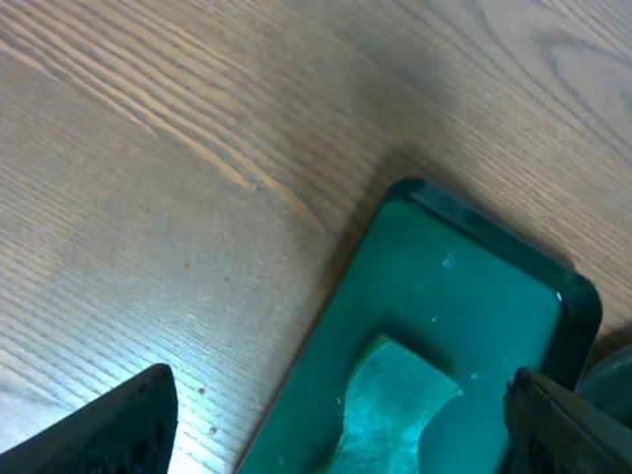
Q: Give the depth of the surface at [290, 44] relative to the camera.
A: Approx. 13.2 inches
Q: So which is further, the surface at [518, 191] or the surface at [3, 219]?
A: The surface at [518, 191]
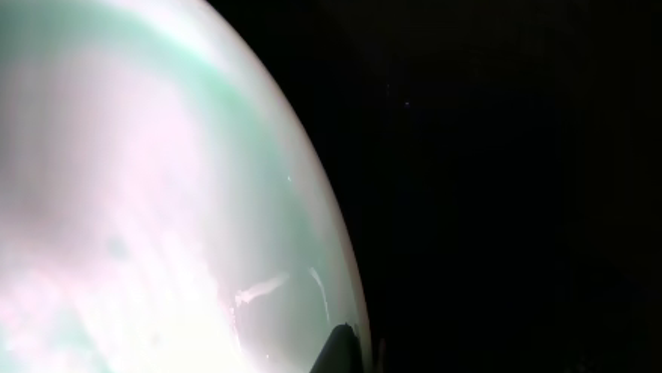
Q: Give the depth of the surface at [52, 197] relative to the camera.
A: Approx. 4.7 inches
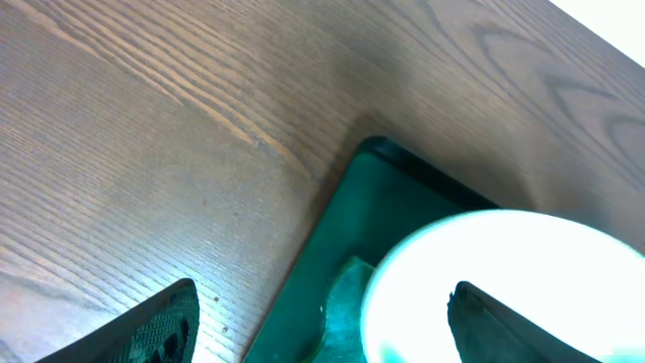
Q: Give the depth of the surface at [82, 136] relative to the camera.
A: Approx. 11.1 inches
